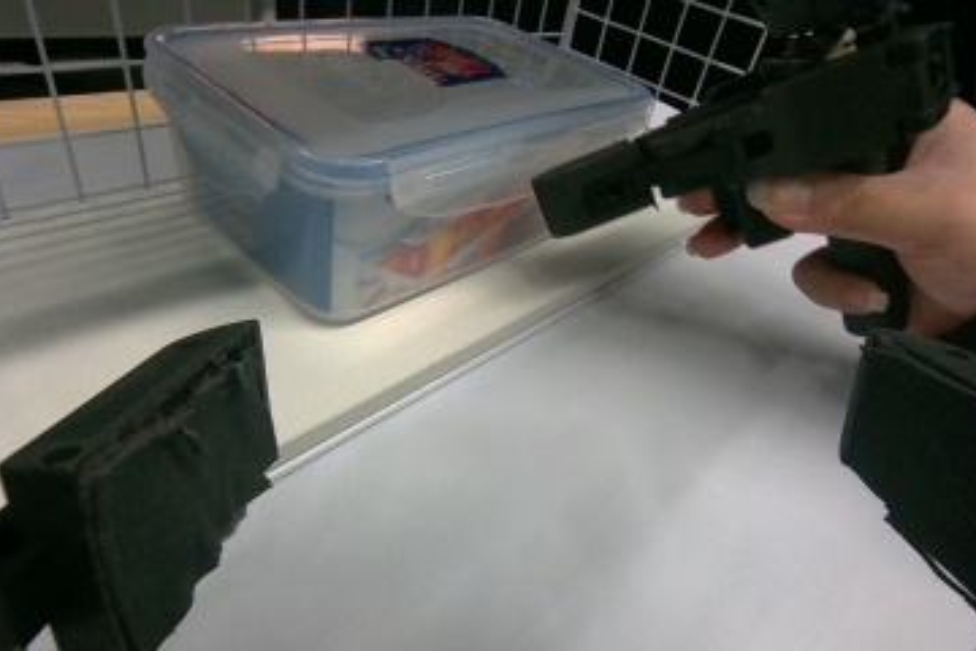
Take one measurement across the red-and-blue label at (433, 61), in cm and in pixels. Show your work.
Physical span: about 5.5 cm
Edge pixels: (367, 42), (492, 78)
Span in the image = sqrt((492 - 367)^2 + (78 - 42)^2) = 130 px
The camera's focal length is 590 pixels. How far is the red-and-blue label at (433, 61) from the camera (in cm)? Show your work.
Depth = focal length * physical span / span in the image = 590 * 5.5 / 130 = 25.0 cm
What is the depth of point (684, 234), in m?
0.335
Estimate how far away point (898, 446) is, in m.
0.083
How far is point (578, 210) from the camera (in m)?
0.214
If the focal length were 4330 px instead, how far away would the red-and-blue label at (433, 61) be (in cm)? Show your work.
Depth = focal length * physical span / span in the image = 4330 * 5.5 / 130 = 183.2 cm
